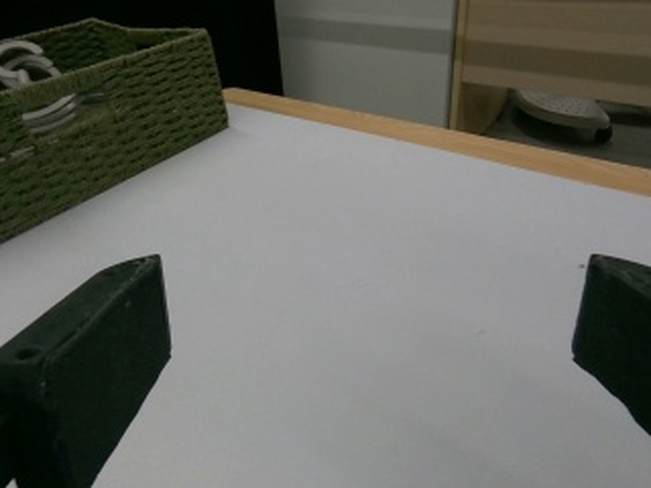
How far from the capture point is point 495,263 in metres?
0.335

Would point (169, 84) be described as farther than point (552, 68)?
No

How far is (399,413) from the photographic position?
245 millimetres

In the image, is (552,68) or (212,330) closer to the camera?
(212,330)

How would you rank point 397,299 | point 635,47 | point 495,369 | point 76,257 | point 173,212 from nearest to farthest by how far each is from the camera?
point 495,369 → point 397,299 → point 76,257 → point 173,212 → point 635,47

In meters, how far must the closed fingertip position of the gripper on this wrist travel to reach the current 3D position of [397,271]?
0.229

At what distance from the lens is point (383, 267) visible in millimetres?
342

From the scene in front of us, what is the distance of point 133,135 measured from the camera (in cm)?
48.5

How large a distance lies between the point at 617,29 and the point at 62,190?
4.512ft

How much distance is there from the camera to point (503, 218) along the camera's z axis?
0.378 m

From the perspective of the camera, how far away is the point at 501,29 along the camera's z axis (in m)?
1.329

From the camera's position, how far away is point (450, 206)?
0.397 metres

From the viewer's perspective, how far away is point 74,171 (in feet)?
1.471

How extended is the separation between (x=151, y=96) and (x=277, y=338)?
0.338 m

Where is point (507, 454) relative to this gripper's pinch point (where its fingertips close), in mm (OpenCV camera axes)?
(82, 100, 109)

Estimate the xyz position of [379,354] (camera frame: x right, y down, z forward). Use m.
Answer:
(0.034, 0.070, 0.279)

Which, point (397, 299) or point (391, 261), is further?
point (391, 261)

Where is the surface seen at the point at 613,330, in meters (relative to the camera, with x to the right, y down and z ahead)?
(0.052, 0.016, 0.079)

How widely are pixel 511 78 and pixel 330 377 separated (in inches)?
55.17

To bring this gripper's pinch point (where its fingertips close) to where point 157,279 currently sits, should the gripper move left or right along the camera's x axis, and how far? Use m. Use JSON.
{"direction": "left", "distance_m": 0.044}

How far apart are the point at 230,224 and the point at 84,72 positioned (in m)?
0.210

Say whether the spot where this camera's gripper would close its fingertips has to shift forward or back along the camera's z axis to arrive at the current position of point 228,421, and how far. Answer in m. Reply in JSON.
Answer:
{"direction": "forward", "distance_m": 0.139}

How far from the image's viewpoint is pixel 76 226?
0.428 metres

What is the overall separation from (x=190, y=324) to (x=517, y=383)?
8.52 inches

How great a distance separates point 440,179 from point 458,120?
1.237 meters

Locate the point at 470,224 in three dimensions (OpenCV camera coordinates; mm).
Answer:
(124, -16, 375)

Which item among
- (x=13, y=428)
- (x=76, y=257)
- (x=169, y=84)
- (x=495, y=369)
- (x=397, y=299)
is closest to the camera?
(x=13, y=428)
